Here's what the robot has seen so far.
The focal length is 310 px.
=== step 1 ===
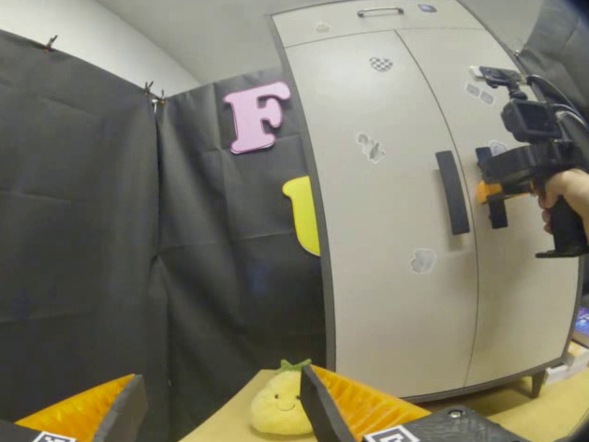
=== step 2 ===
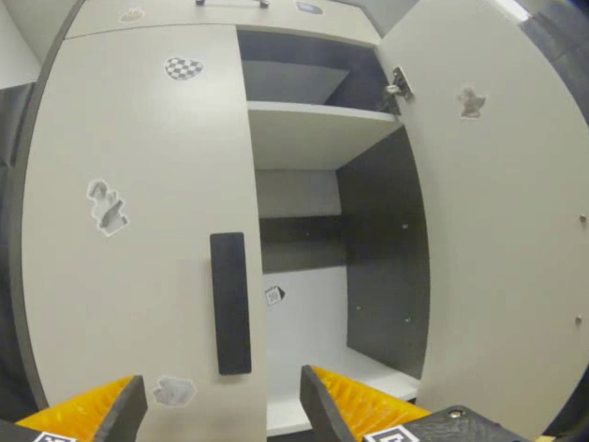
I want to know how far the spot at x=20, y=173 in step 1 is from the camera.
The depth of the spot at x=20, y=173 in step 1 is 63.6 cm.
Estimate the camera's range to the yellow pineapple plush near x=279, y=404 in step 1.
The distance between the camera and the yellow pineapple plush near x=279, y=404 in step 1 comes out to 64.9 cm.
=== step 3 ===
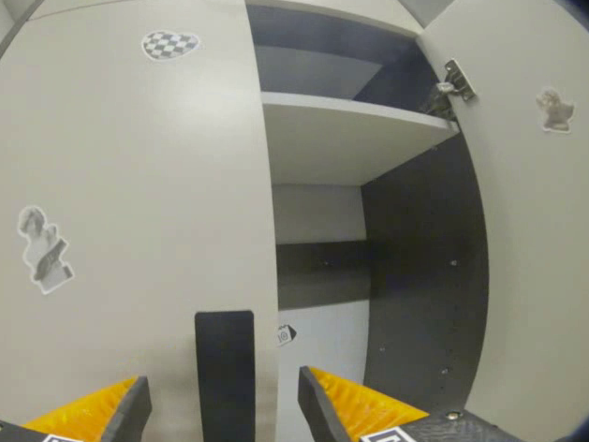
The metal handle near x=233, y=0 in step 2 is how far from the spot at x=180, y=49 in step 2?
Measured point to point, the spot at x=180, y=49 in step 2 and the metal handle near x=233, y=0 in step 2 are 18.8 cm apart.
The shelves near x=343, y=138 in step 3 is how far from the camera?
Judging by eye, the shelves near x=343, y=138 in step 3 is 35.8 cm from the camera.
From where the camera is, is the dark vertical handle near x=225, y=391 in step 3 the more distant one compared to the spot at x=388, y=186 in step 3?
Nope
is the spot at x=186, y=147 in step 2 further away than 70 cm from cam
Nope
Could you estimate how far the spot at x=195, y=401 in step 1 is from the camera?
The depth of the spot at x=195, y=401 in step 1 is 120.3 cm.
